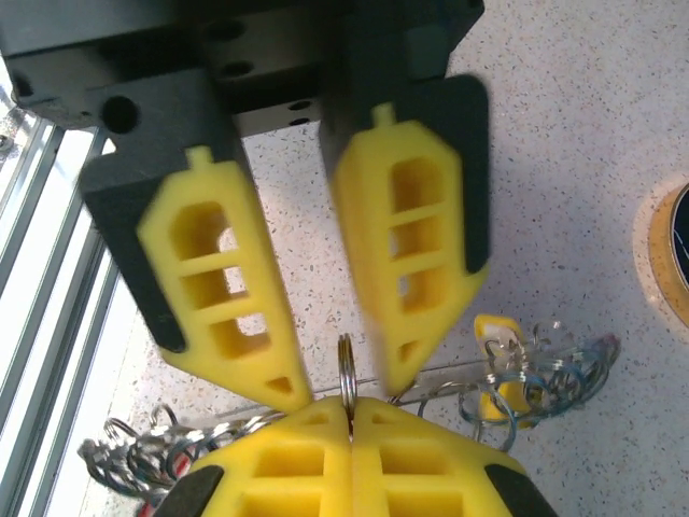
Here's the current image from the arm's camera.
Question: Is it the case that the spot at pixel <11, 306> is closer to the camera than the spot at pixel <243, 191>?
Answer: No.

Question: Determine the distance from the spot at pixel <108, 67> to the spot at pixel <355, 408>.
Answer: 7.5 centimeters.

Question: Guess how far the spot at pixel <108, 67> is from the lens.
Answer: 6.9 centimeters.

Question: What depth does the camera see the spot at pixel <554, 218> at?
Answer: 33.1 centimeters.

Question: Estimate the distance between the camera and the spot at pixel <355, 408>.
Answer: 8.3 centimeters.

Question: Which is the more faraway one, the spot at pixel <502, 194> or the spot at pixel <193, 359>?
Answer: The spot at pixel <502, 194>.

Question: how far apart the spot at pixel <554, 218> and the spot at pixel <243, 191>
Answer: 31.6 centimeters.

